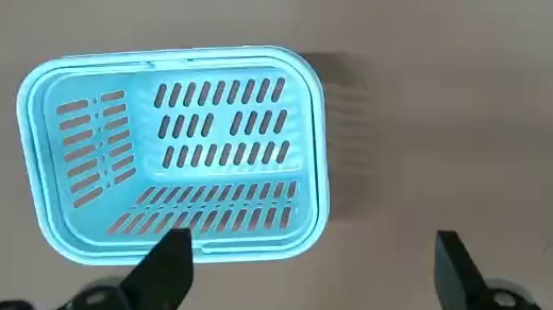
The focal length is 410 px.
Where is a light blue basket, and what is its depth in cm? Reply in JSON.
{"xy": [177, 144], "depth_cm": 61.9}
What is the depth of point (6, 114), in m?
0.615
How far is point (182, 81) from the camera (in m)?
0.601
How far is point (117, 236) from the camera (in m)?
0.488
